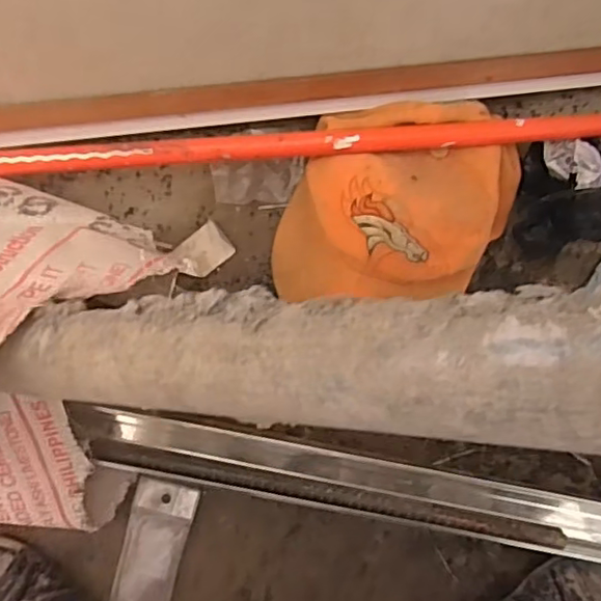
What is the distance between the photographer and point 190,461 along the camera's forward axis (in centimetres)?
55.3

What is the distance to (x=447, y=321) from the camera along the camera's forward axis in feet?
0.66

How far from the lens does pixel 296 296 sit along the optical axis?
57.5 centimetres

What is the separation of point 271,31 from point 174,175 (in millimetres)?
163

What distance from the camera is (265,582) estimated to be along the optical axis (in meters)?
0.58

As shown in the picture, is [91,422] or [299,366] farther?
[91,422]

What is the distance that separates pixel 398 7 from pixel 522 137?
15.1 cm

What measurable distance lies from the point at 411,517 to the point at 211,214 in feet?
1.05

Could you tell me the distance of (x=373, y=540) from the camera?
1.878 ft

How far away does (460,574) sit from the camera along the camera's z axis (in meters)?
0.56

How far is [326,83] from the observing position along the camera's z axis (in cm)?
54.8

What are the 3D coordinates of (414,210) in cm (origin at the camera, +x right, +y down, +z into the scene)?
(9.3, -7.4, 51.3)

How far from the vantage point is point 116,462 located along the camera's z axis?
0.55 metres

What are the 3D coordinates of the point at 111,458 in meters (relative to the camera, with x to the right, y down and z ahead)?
(-0.151, 0.128, 0.545)

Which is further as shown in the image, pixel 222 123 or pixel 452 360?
pixel 222 123

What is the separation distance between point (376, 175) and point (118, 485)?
0.34 meters

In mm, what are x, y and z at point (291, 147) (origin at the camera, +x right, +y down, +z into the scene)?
(-7, -128, 539)

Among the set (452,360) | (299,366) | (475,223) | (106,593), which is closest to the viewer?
(452,360)

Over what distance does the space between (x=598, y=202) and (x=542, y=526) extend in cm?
27.6

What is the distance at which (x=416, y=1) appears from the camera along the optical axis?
48.5cm

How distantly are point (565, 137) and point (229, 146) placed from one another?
0.29 m

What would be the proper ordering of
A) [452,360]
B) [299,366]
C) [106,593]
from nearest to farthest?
1. [452,360]
2. [299,366]
3. [106,593]
